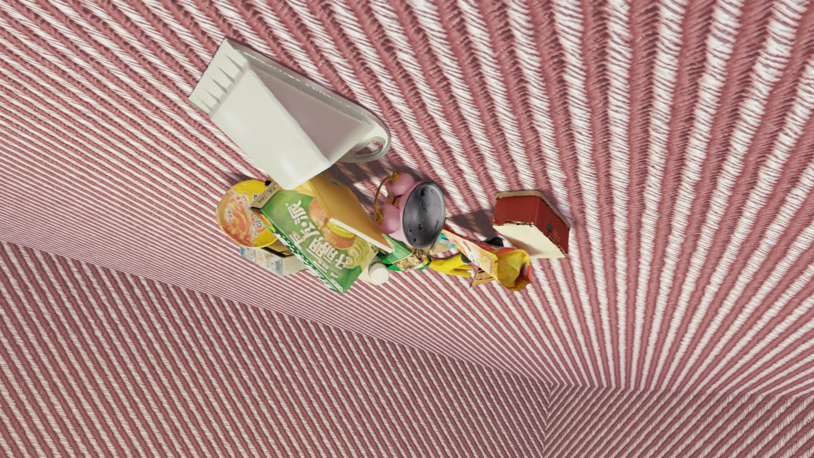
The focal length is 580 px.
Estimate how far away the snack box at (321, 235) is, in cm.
108.8
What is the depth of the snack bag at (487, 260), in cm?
111.3
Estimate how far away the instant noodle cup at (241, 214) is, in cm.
122.0
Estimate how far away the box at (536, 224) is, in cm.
103.0
